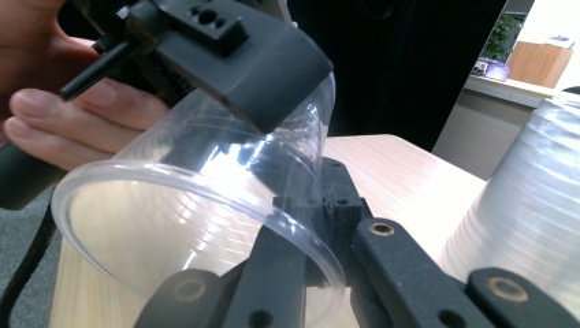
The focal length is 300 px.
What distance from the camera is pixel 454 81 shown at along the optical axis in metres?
1.139

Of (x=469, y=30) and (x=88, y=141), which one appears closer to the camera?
(x=88, y=141)

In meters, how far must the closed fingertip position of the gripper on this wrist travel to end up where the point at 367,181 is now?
0.351

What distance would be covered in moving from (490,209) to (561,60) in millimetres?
2143

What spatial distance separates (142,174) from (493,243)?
0.128 meters

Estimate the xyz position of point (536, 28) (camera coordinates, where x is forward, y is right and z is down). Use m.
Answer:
(1.741, 1.458, -0.800)

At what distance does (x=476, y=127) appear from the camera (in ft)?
5.615

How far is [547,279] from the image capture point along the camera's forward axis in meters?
0.104

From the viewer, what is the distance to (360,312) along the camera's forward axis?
2.77 inches

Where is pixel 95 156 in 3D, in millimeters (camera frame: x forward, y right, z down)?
(137, -90, -3)

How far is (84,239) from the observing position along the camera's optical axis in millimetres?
94

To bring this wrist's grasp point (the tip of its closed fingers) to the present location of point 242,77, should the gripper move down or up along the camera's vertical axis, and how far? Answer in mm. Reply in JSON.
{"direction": "up", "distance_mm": 24}

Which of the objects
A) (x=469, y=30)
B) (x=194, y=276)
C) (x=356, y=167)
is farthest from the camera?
(x=469, y=30)

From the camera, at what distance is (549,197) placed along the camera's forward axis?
0.101 metres

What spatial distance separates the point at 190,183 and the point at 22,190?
11.6cm

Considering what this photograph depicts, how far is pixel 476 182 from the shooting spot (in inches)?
19.86

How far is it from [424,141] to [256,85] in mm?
1326

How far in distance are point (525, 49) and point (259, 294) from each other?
226.4 cm

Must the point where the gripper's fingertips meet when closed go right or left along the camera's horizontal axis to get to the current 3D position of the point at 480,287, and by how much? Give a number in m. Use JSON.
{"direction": "right", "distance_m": 0.026}

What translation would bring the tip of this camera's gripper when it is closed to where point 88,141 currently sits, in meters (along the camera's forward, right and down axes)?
(0.019, -0.098, -0.016)

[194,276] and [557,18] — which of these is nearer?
[194,276]

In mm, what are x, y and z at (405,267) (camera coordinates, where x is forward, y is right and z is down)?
(58, 23, 20)

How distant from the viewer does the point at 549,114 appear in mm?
104

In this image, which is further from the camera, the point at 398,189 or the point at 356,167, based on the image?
the point at 356,167

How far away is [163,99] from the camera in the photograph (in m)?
0.143

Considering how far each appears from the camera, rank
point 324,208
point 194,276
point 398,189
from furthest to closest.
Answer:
point 398,189 → point 324,208 → point 194,276

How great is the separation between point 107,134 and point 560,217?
180mm
